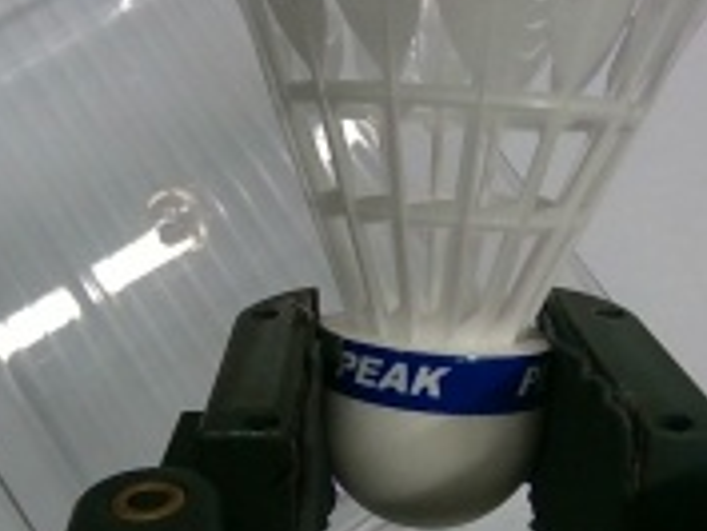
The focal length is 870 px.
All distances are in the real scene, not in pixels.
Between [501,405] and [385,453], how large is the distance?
0.014 meters

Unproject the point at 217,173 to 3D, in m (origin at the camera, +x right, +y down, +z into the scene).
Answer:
(-0.049, -0.032, 0.313)

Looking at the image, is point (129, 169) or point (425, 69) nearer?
point (425, 69)

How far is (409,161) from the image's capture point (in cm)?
8.3

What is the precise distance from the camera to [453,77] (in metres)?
0.077

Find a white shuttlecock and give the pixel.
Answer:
(461,157)

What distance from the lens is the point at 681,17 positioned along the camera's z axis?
0.256 feet

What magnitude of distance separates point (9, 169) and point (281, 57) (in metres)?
0.252

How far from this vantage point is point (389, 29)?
76 mm

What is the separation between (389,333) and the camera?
9.2 centimetres

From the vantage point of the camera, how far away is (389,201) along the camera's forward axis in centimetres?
8.3

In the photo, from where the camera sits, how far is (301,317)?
103mm

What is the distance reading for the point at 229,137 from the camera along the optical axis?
1.041 feet

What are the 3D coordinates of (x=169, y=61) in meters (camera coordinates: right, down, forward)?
(-0.067, -0.074, 0.324)

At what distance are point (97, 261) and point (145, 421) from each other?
58 millimetres

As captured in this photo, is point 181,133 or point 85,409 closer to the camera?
point 85,409

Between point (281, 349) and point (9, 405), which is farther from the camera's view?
point (9, 405)
